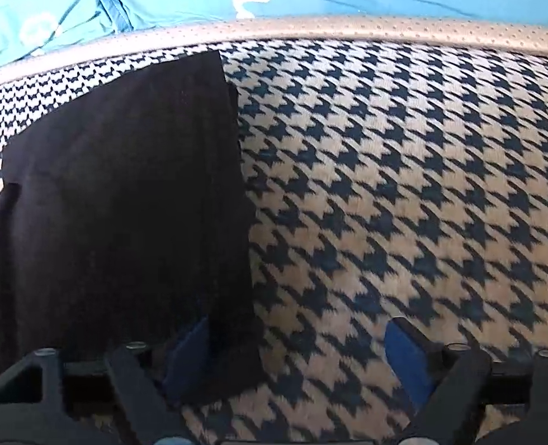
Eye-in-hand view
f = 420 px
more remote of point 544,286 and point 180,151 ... Point 180,151.
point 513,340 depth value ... 156 mm.
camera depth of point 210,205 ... 192 mm.
